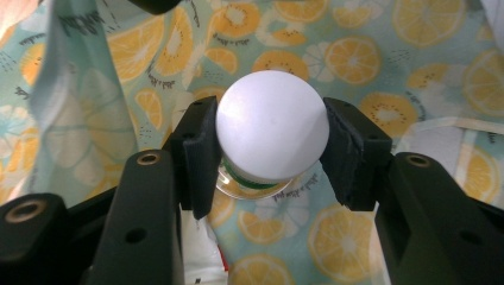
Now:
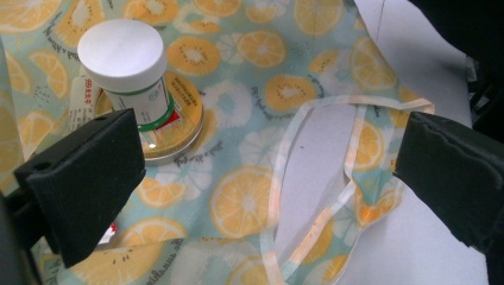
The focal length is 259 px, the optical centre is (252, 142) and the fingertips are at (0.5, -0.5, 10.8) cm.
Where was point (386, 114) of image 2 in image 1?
[502, 140]
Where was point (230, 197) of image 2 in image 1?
[328, 235]
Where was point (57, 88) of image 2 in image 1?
[155, 121]
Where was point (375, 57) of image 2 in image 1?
[500, 77]
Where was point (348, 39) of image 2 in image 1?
[466, 52]
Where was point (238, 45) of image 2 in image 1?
[326, 58]
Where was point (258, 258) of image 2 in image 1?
out of view
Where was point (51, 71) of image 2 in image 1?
[149, 107]
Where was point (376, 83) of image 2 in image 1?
[497, 108]
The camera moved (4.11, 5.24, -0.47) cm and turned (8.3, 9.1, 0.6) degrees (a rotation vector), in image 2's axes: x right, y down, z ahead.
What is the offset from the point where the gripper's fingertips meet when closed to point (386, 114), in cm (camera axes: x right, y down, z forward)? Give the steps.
Same point in image 1: (502, 140)
Lens distortion: small
With the camera's turn undone = (502, 140) rotated by (-8.3, -9.1, -0.6) degrees = (434, 174)
Disparity in y = 174 - 114 = 60 px
Pixels from centre = 174 - 142 = 32 px
Depth = (focal length * move down - pixels from centre * move ahead) / disparity = (259 * 5.24 - 32 * (-0.47)) / 60 = (1357.16 - (-15.04)) / 60 = 1372.2 / 60 = 22.9 cm
Right of the camera ~ 12.0 cm
Down from the camera ~ -2.5 cm
Offset = (right, down, depth) - fingertips = (12.0, -2.5, 22.9) - (0.5, -0.5, 10.8) = (11.5, -2.0, 12.1) cm
Between the fingers? no
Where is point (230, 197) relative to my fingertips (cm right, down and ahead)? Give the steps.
Same point in image 1: (328, 235)
Lens distortion: small
With the camera's turn undone = (328, 235) rotated by (-8.3, -9.1, -0.6) degrees = (289, 275)
Disparity in y = 275 - 197 = 78 px
Pixels from centre = 275 - 142 = 133 px
Depth = (focal length * move down - pixels from centre * move ahead) / disparity = (259 * 5.24 - 133 * (-0.47)) / 78 = (1357.16 - (-62.51)) / 78 = 1419.67 / 78 = 18.2 cm
Right of the camera = (x - centre x) * depth / focal length = (230 - 252) * 18.2 / 259 = -1.5 cm
Down from the camera = (y - centre y) * depth / focal length = (197 - 142) * 18.2 / 259 = 3.9 cm
Offset = (right, down, depth) - fingertips = (-1.5, 3.9, 18.2) - (0.5, -0.5, 10.8) = (-2.0, 4.4, 7.4) cm
Between the fingers? no
